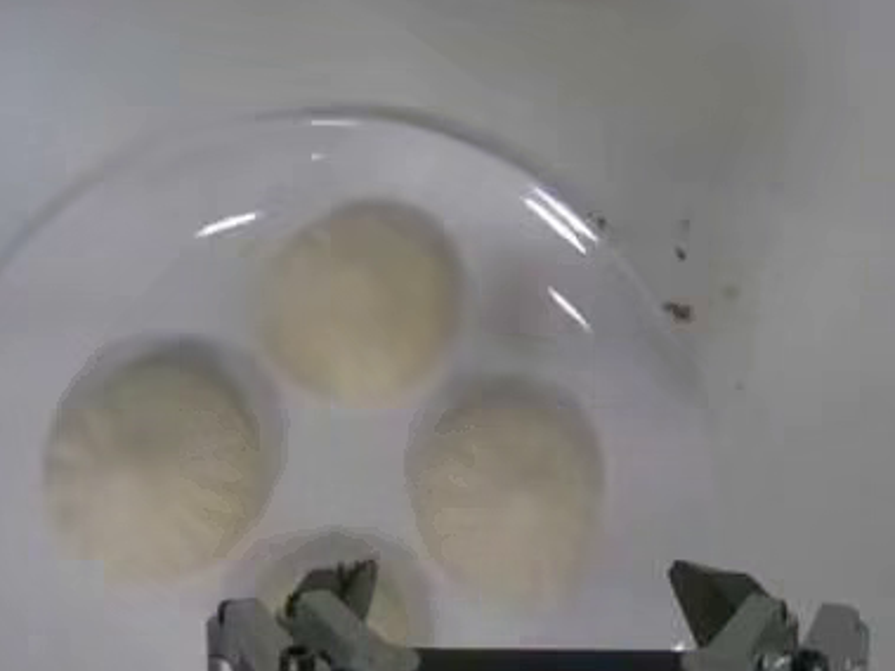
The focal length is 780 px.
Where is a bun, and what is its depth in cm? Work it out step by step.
Pixel: (360, 303)
Edges: (258, 303), (459, 303)
Size in the image = 459 − 258 = 201 px
Actual size ≈ 8.5 cm
Depth = focal length × actual size ÷ size in the image = 780 × 8.5 ÷ 201 = 33.0 cm
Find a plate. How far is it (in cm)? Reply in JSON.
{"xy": [10, 379], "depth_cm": 28.9}
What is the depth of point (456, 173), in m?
0.339
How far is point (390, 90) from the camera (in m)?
0.358
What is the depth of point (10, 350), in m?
0.288
